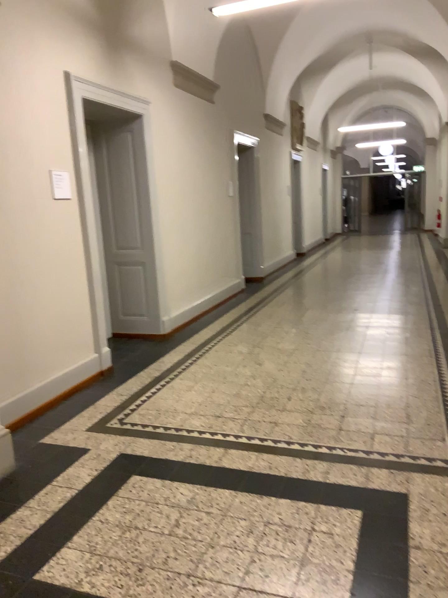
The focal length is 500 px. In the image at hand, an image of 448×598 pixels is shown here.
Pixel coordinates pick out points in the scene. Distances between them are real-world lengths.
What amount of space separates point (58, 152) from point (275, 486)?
9.26ft

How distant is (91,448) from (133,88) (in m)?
3.44

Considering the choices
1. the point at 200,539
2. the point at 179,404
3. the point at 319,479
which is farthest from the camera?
the point at 179,404

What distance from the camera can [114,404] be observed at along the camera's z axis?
3.67m

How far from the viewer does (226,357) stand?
15.4 feet

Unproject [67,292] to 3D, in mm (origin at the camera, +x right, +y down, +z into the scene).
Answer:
(-1216, -3, 3889)

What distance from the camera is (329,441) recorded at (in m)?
2.98

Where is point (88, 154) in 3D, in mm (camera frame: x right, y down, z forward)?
(-1100, -1131, 4070)

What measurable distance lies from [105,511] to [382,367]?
2.68m

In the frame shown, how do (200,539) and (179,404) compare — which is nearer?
(200,539)

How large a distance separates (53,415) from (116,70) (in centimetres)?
312

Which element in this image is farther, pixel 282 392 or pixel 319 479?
pixel 282 392

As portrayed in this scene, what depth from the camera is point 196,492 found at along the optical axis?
2510mm

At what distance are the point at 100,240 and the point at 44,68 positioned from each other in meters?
1.40

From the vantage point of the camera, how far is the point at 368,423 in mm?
3207

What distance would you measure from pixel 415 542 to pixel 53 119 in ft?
11.5

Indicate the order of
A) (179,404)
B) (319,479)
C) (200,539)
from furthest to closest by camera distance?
(179,404) → (319,479) → (200,539)

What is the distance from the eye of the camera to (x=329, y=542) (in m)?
2.11

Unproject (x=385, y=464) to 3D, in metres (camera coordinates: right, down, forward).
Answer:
(0.88, 0.93, 2.69)

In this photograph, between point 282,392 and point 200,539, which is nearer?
point 200,539

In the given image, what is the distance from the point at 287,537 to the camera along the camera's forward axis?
2.15 meters

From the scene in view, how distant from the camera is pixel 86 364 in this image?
4113 millimetres

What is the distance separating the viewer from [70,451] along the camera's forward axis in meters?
3.00
